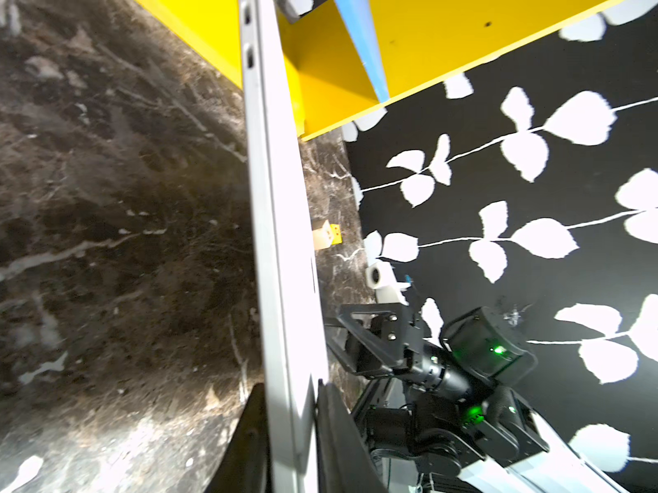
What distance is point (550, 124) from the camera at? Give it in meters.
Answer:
Maybe 0.646m.
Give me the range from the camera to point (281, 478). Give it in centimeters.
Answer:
That's 6.4cm.
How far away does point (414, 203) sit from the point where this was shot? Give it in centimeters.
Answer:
74.4cm, roughly.
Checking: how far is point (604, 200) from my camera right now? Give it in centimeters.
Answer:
I'd say 61.6cm.
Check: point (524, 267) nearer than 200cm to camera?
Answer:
yes
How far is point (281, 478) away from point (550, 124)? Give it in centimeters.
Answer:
Around 80.8cm.
